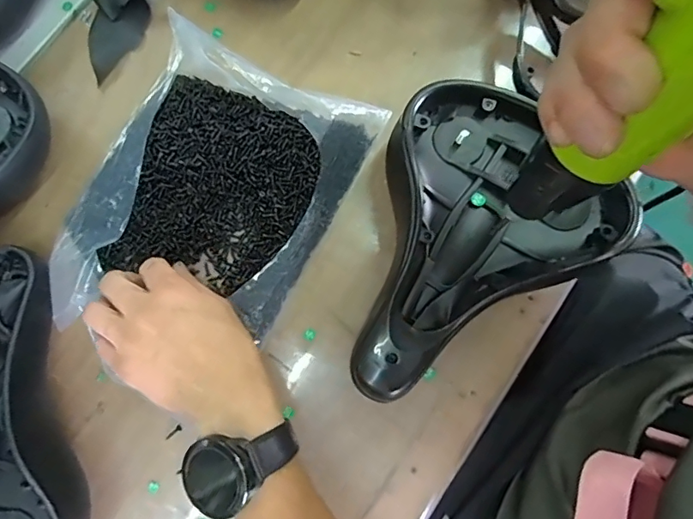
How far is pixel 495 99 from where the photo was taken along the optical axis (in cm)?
37.8

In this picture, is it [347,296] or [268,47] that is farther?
[268,47]

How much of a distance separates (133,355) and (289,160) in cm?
19.5

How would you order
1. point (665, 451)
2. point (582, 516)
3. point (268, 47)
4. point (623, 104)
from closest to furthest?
point (623, 104) < point (582, 516) < point (665, 451) < point (268, 47)

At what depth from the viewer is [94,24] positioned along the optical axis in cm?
41.9

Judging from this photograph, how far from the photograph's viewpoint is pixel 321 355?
0.398 meters

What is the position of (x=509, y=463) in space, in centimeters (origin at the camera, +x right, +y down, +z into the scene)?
(15.1, 19.1, 48.1)

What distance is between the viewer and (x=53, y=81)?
0.412 meters

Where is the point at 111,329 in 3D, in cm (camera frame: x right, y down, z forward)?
(-15.8, 4.7, 31.3)

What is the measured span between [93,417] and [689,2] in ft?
1.398

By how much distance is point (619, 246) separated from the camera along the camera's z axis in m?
0.344

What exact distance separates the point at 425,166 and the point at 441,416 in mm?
197

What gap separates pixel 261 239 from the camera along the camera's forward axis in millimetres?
400

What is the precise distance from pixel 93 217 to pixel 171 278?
0.377 ft

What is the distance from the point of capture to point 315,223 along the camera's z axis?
39.9cm

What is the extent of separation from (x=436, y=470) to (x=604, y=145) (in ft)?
0.958

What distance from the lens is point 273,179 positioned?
0.399 metres

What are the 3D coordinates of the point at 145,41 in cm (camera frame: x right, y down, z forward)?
(-18.6, -20.1, 42.3)

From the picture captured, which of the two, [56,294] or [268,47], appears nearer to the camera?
[56,294]

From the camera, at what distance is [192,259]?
39.5cm

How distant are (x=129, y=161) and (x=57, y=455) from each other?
227mm

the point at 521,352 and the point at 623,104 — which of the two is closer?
the point at 623,104

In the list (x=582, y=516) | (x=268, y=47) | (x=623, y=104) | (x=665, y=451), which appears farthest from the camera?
(x=268, y=47)
